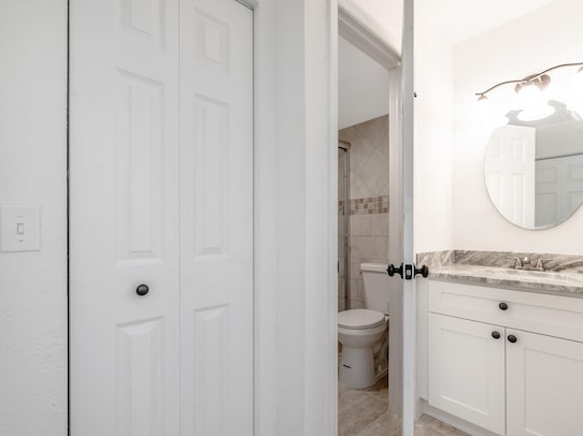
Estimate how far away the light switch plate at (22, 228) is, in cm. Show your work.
Edge pixels: (20, 205), (20, 252)
True size ≈ 11.2 cm
Apparent size = 252 - 205 = 47 px
Focal length ≈ 290 px
Distance = focal length * true size / apparent size = 290 * 11.2 / 47 = 69.1 cm
